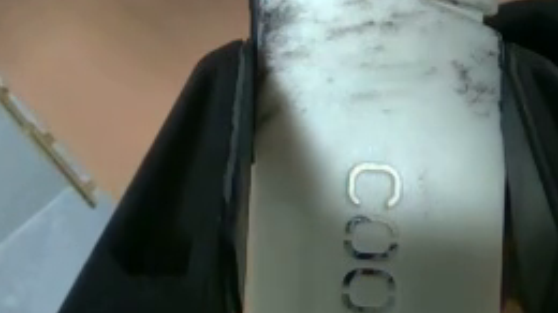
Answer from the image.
Does the surface at (37, 260) sit beyond the 95cm mark from the camera? Answer: Yes.
Does the surface at (1, 11) sit beyond the 110cm mark from the camera? Answer: No.
Does the surface at (119, 118) sit beyond the 100cm mark from the camera? Answer: No.
Does the surface at (48, 50) sit beyond the 30cm mark from the camera? Answer: Yes.
Does the surface at (170, 5) sit beyond the 150cm mark from the camera? Answer: No.
